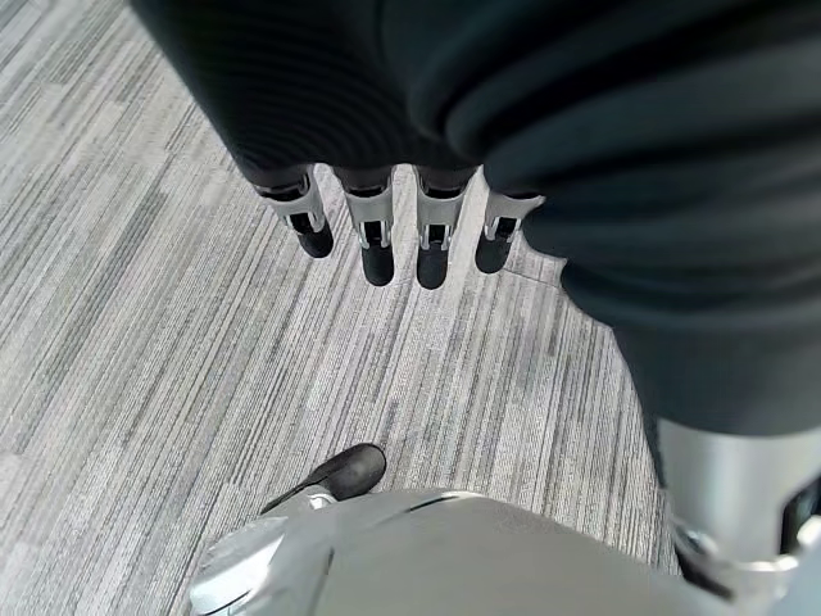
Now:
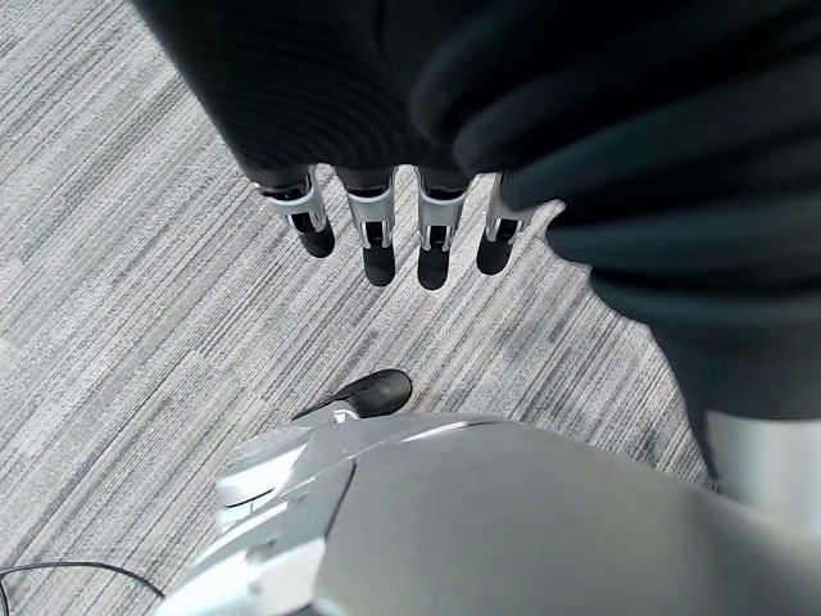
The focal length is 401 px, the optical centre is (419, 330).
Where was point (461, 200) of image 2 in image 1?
on the gripper
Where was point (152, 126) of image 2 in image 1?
[118, 280]
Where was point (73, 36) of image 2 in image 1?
[10, 218]
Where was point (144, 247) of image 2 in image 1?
[144, 398]
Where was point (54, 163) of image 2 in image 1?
[25, 346]
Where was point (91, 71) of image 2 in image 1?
[39, 246]
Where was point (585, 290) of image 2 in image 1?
[562, 301]
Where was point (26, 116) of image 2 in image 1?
out of view
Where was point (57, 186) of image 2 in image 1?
[35, 368]
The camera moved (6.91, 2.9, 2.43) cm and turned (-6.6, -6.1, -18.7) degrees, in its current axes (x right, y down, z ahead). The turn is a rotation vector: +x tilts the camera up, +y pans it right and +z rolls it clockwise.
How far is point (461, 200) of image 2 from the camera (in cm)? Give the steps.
Same point in image 1: it moves with the camera, so can't triangulate
Depth by eye ≈ 13.3 cm
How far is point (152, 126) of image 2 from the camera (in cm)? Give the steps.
Same point in image 1: (118, 280)
Lens distortion: small
Without the rotation = (118, 280) rotated by (6.6, 6.1, 18.7) degrees = (208, 153)
Disparity in x = 208 - 152 = 56 px
Pixels from centre = 208 - 419 = -211 px
Depth = (focal length × move right - pixels from centre × move ahead) / disparity = (401 × 6.91 - (-211) × 2.43) / 56 = (2770.91 - (-512.73)) / 56 = 3283.64 / 56 = 58.6 cm
